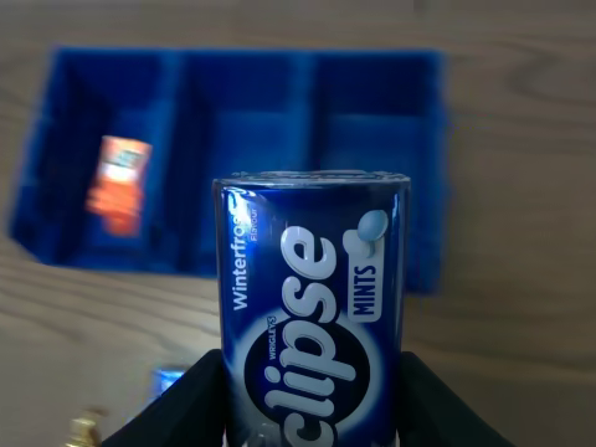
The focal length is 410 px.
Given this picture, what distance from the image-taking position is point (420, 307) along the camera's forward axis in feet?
1.03

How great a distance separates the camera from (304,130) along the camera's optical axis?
0.931ft

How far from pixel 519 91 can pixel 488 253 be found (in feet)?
0.51

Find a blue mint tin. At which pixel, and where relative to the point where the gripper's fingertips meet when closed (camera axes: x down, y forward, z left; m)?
(311,286), offset (-0.021, -0.028, 0.003)

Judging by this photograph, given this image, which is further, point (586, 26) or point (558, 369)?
point (586, 26)

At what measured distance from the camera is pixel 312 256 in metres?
0.07

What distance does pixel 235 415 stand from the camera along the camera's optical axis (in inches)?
3.05

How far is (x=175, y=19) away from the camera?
43.0 centimetres

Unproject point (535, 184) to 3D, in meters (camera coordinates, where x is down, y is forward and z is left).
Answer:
(-0.033, 0.330, -0.199)

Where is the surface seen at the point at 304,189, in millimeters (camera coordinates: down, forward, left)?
(-6, 69, -1)

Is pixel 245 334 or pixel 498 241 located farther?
pixel 498 241

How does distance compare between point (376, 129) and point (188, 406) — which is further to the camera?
point (376, 129)

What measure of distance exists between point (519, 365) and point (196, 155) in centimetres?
30.1

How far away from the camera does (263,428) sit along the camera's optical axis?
0.200 feet

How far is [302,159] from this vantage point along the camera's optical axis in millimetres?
279

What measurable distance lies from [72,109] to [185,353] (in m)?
0.22

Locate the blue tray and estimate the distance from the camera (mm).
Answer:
[199, 230], 348 mm

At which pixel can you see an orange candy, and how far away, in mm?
(123, 185), 326 mm

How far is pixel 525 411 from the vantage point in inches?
11.19

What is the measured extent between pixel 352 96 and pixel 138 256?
0.22 metres
